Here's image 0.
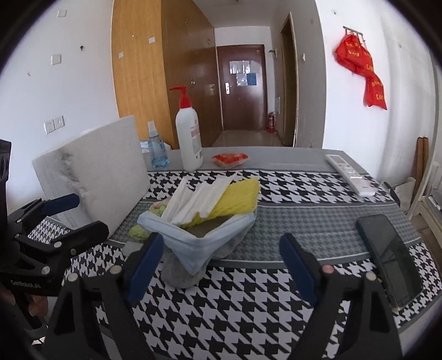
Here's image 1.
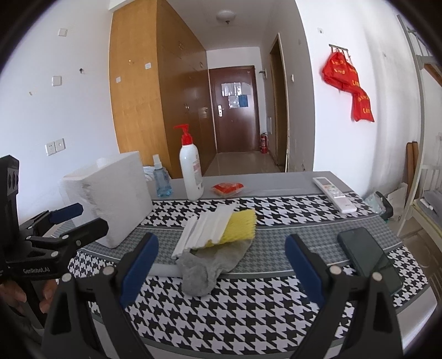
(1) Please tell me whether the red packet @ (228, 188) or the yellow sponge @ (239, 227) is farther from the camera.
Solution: the red packet
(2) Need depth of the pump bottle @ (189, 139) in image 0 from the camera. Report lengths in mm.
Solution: 355 mm
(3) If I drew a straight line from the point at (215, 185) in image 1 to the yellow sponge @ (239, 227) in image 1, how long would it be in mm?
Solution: 289 mm
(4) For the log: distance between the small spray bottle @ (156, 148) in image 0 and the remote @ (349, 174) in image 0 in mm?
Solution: 470 mm
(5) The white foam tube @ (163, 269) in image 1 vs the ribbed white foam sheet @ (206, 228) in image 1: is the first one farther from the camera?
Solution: no
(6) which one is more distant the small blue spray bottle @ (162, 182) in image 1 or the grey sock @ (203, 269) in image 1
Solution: the small blue spray bottle
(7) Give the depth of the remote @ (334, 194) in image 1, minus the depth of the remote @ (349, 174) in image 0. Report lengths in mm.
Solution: 66 mm
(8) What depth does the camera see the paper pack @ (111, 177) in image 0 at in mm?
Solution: 227 mm
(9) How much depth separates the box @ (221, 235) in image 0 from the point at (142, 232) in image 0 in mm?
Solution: 51 mm
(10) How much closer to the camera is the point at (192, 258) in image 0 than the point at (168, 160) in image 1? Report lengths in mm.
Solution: 1375 mm
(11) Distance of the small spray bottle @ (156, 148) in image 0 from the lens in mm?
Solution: 411 mm
